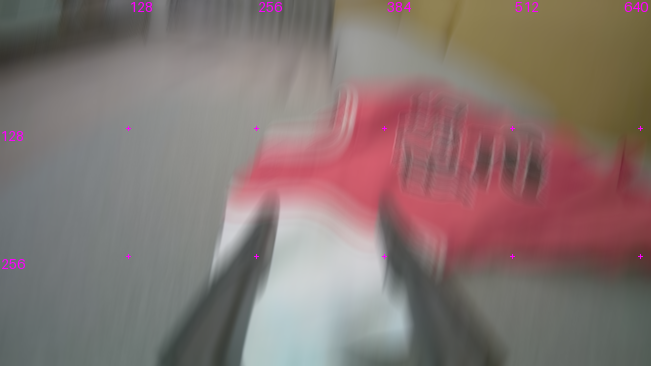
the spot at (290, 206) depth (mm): 172
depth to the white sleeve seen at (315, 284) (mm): 143
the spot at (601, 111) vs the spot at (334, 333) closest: spot at (334, 333)
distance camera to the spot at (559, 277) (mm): 174
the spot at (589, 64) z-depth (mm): 619
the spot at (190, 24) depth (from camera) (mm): 2716
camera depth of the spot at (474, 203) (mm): 199
